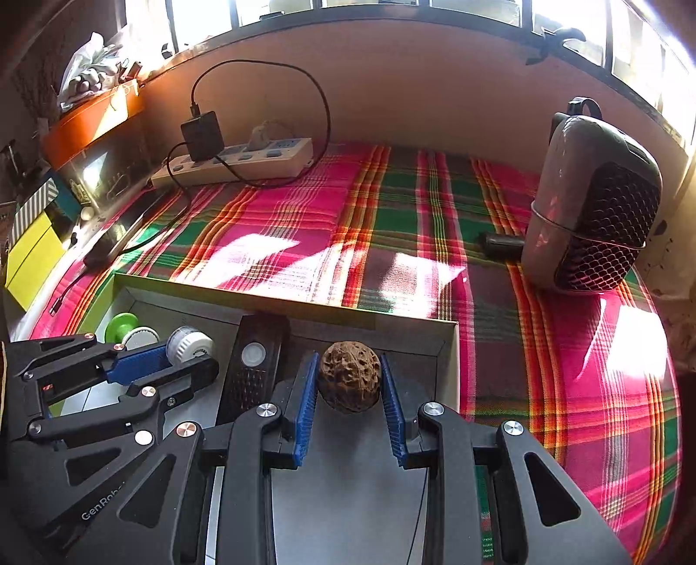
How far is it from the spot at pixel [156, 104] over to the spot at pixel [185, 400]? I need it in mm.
Approximately 553 mm.
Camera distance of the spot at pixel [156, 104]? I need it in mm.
Approximately 322 mm.
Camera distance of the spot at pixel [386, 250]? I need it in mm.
Approximately 197 mm.
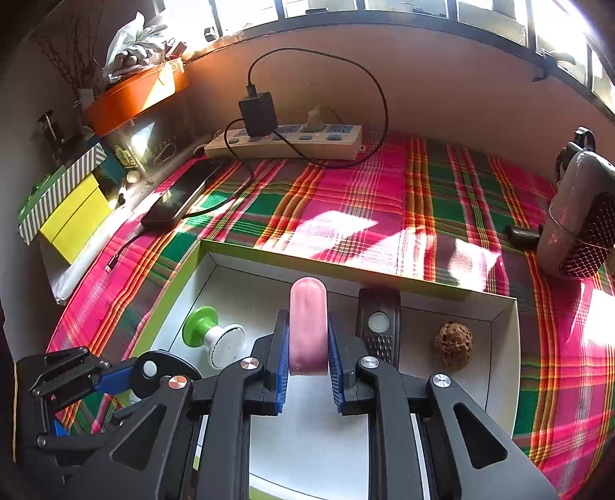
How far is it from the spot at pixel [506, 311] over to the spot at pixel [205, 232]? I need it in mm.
Approximately 284 mm.
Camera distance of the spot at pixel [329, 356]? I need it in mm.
Approximately 95 mm.
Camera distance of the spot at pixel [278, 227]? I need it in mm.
Approximately 227 mm.
